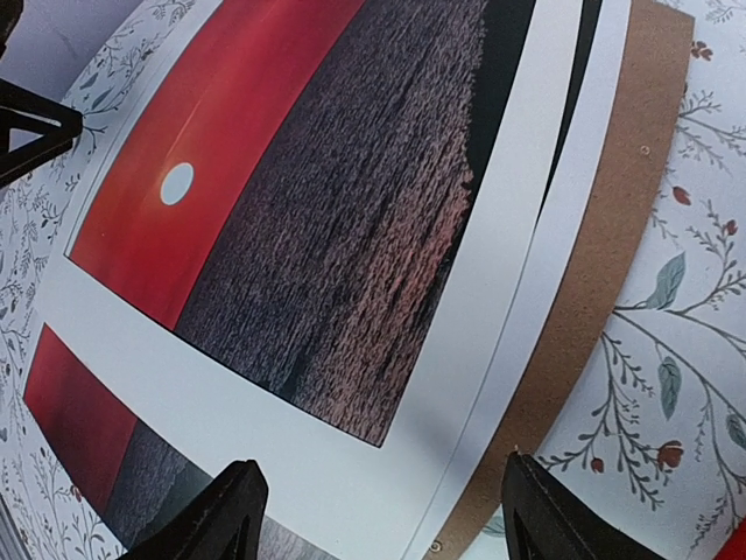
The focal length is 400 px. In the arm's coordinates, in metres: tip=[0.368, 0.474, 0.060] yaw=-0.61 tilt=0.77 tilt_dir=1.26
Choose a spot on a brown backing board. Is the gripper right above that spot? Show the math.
Brown backing board: pixel (659, 34)
Where the gripper would land: (414, 455)
Gap right in the image: about 0.147 m
Gap up in the image: about 0.184 m
Image right, in the arm's axes = (cos(yaw), sin(yaw)) = (cos(-0.61), sin(-0.61)) = (0.820, -0.573)
Image up, in the arm's axes = (-sin(yaw), cos(yaw)) = (0.573, 0.820)
Move = gap right * image right + gap up * image up = 0.147 * (0.820, -0.573) + 0.184 * (0.573, 0.820) = (0.226, 0.067) m
Target = tip + move = (0.368, 0.474) + (0.226, 0.067) = (0.594, 0.541) m
Length of the move = sqrt(0.226^2 + 0.067^2) = 0.236 m
Lined up (within 0.02 m)? 0.236 >= 0.02, so no
